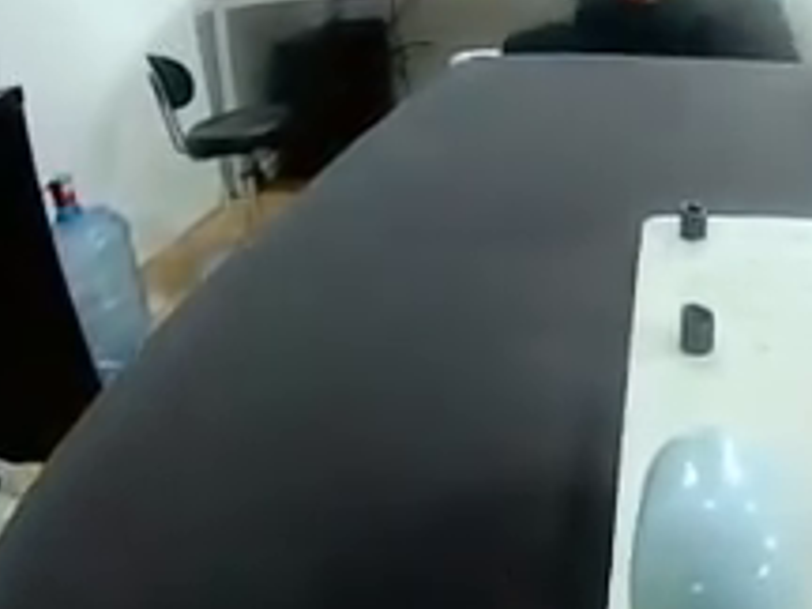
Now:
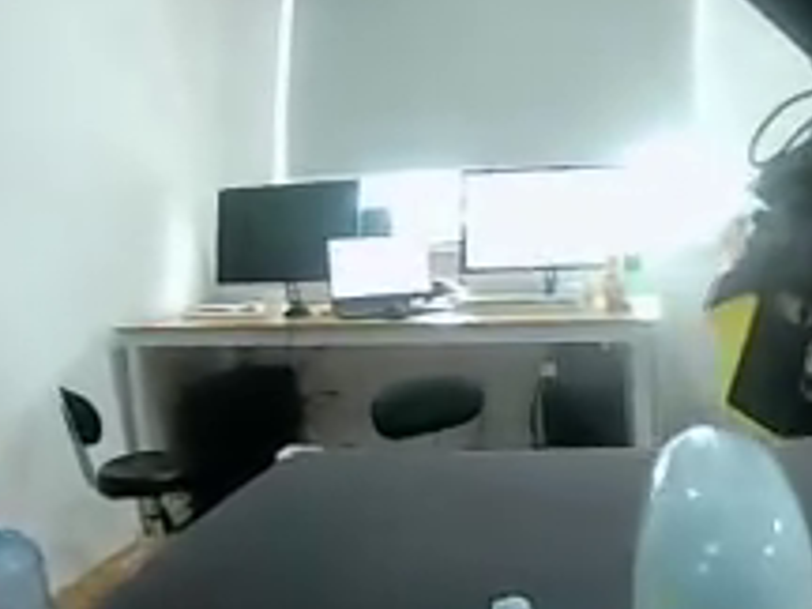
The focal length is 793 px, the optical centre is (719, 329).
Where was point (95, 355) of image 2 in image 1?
[182, 21]
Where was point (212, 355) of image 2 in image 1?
[303, 11]
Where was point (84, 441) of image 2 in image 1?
[173, 105]
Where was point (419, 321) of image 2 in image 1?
out of view
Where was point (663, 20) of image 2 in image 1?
out of view
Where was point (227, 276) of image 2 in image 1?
out of view
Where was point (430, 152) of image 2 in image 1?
out of view
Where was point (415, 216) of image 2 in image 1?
out of view
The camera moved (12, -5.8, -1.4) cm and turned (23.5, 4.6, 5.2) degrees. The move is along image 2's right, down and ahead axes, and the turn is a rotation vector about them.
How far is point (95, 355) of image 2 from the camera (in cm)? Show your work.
In image 1: (182, 21)
Lens distortion: too large to triangulate
Estimated depth ≈ 180.2 cm
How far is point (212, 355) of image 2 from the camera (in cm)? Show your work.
In image 1: (303, 11)
Lens distortion: too large to triangulate
Estimated depth ≈ 222.1 cm
